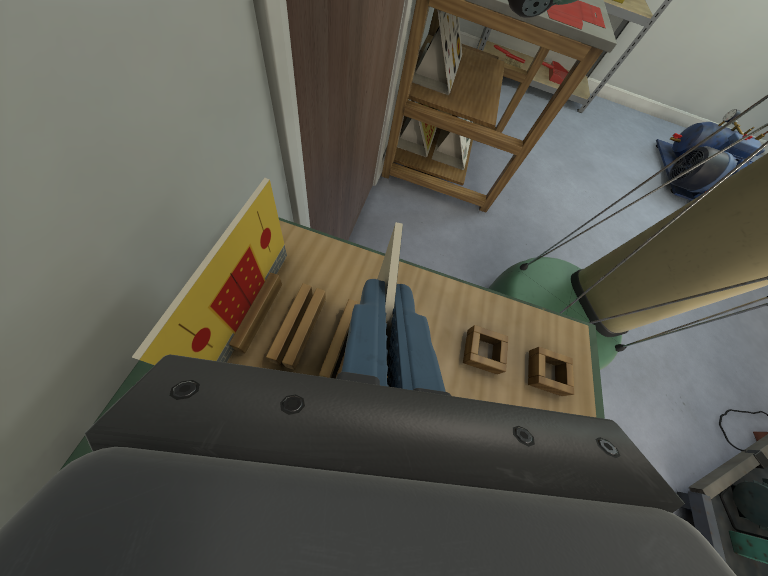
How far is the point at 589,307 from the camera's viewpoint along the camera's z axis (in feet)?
3.546

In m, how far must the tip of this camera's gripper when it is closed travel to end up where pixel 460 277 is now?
1.250

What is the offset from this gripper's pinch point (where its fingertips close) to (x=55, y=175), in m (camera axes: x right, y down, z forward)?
(-0.201, -0.074, 0.015)

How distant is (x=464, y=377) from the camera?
0.290 metres

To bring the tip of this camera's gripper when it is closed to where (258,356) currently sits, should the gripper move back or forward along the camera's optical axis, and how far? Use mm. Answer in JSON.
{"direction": "forward", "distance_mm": 112}

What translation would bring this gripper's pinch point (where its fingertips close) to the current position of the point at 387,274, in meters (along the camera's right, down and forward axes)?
(0.001, -0.012, -0.009)

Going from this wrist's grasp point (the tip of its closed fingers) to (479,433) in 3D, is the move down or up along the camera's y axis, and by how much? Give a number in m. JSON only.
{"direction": "down", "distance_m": 0.026}

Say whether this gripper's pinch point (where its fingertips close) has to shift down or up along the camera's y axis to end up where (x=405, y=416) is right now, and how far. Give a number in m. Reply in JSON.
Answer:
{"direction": "down", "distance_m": 0.022}

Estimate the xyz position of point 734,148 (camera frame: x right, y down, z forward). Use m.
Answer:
(2.347, -0.934, 1.841)

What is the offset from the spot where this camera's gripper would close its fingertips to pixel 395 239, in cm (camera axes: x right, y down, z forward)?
(0.5, -3.1, -0.6)

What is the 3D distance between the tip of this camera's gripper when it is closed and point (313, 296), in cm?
14.5

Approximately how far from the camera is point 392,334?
119 millimetres

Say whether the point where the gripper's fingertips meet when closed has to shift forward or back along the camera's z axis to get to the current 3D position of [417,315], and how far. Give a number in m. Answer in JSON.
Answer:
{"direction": "back", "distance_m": 0.031}

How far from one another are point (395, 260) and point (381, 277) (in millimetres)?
37

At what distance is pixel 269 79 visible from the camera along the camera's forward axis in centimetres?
33.3

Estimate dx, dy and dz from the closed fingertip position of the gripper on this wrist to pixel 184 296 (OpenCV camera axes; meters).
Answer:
(-0.121, 0.000, 0.013)

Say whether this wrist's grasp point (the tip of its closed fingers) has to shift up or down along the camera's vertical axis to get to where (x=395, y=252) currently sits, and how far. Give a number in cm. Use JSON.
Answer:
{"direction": "up", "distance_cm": 2.3}

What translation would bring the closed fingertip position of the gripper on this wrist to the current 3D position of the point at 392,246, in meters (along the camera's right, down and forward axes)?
(0.004, -0.027, -0.008)

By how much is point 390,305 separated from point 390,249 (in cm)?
3.8
